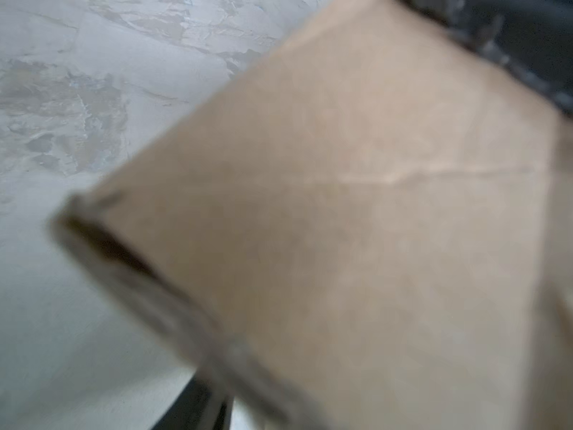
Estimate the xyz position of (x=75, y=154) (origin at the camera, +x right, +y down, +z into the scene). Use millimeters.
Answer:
(-141, -38, 162)

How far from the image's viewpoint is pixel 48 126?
0.162 metres

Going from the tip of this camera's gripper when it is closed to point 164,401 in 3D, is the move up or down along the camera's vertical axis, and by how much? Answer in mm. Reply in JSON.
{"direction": "down", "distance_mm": 51}

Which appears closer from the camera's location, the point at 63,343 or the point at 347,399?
the point at 347,399

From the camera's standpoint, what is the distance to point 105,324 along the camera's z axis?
0.466 ft

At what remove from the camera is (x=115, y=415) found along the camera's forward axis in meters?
0.133

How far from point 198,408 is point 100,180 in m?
0.154

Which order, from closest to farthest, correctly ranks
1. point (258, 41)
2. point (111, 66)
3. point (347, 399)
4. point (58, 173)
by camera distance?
point (347, 399), point (58, 173), point (111, 66), point (258, 41)

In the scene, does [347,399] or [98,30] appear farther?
[98,30]

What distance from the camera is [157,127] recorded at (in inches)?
7.32

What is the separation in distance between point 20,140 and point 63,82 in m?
0.049

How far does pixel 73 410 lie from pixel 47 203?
11.0 cm

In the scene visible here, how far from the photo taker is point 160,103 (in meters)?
0.193

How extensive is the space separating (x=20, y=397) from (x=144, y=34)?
0.245 meters

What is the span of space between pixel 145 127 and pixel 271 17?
7.56 inches

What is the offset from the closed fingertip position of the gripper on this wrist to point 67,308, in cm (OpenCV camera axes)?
(-12.3, 0.1, 4.3)

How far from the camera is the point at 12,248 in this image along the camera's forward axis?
138 mm

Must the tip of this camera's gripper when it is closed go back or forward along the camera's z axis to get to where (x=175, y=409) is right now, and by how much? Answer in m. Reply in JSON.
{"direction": "back", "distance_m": 0.033}

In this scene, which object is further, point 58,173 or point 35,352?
point 58,173

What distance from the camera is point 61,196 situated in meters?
0.153

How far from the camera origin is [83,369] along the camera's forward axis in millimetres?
134

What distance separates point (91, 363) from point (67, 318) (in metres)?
0.027

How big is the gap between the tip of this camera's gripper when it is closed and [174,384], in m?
0.093

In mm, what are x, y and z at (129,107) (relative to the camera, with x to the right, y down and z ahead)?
(-119, -77, 183)

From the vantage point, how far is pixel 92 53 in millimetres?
186

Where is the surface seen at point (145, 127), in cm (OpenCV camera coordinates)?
(-10.6, -6.3, 18.3)

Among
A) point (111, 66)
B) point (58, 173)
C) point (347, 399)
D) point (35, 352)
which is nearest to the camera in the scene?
point (347, 399)
